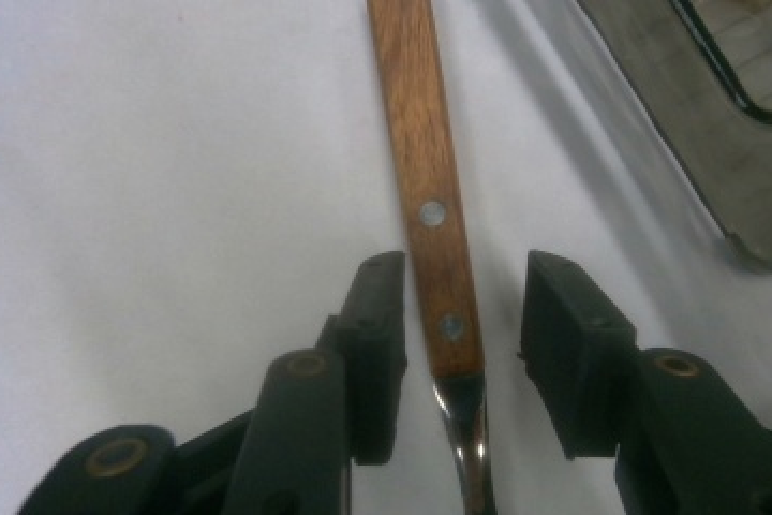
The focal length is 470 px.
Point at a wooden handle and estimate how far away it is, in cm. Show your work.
Location: (444, 273)
Edge pixels: (399, 190), (458, 180)
Size in the image = √((458 - 399)² + (190 - 180)²) = 60 px
Actual size ≈ 1.3 cm
Depth = focal length × actual size / size in the image = 470 × 1.3 / 60 = 10.2 cm
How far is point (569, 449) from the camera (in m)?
0.076
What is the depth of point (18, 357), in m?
0.124
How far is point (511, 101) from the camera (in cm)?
12.2
